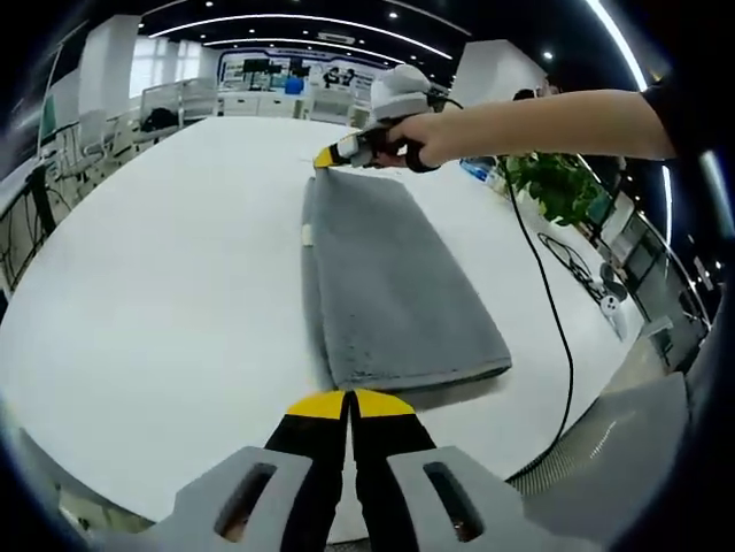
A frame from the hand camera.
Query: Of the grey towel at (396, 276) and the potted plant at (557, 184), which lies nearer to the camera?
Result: The grey towel.
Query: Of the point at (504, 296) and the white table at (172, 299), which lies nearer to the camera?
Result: The white table at (172, 299).
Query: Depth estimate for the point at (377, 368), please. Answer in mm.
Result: Around 156 millimetres.
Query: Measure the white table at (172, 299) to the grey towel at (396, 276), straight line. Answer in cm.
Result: Around 20.9 centimetres.
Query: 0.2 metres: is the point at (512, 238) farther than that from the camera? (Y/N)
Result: Y.
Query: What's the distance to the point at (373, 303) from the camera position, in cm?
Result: Around 19.8 centimetres.
